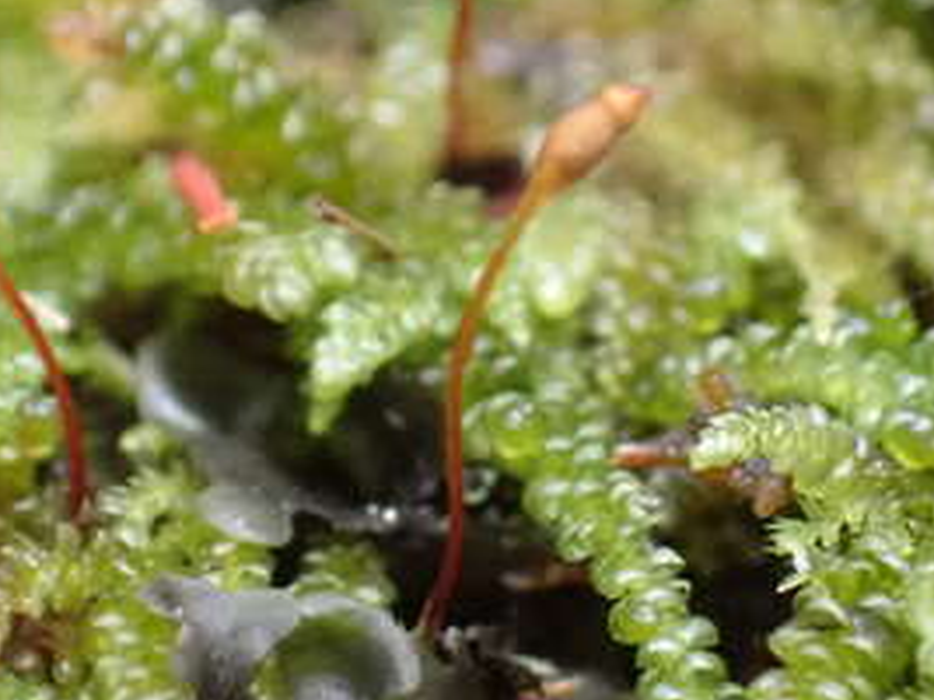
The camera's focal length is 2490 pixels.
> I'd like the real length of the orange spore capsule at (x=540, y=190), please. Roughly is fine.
0.01 meters.
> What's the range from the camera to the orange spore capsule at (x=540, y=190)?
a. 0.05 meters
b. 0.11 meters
a.
